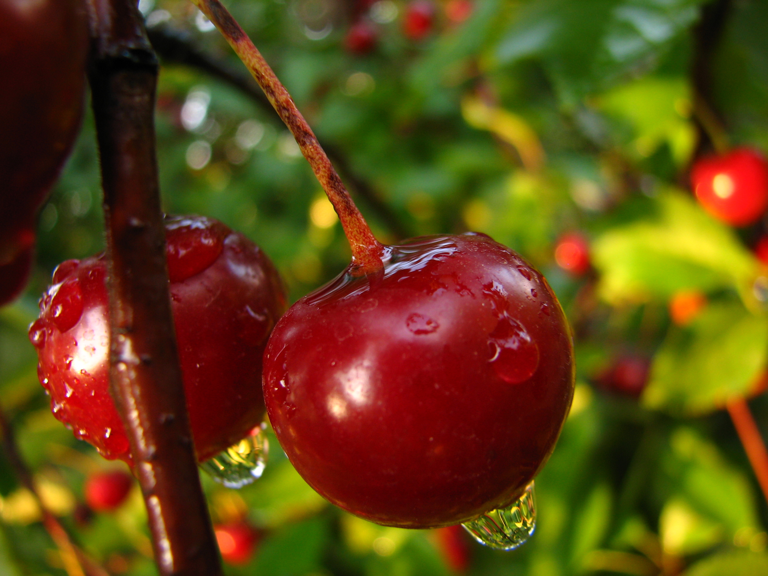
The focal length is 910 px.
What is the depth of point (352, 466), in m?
0.053
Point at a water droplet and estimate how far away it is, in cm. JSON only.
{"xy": [506, 524], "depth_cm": 5.8}
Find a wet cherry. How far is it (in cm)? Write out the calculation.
Location: (423, 383)
Edge pixels: (283, 448), (561, 316)
Apparent span = √((561 - 283)² + (448 - 316)²) = 308 px
Real span ≈ 1.8 cm
Depth = focal length × real span / apparent span = 910 × 1.8 / 308 = 5.3 cm
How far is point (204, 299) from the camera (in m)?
0.058
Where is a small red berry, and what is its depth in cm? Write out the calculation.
Location: (204, 334)
Edge pixels: (41, 380), (283, 297)
Apparent span = √((283 - 41)² + (380 - 297)²) = 256 px
Real span ≈ 1.6 cm
Depth = focal length × real span / apparent span = 910 × 1.6 / 256 = 5.7 cm
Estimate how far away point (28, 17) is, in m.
0.045
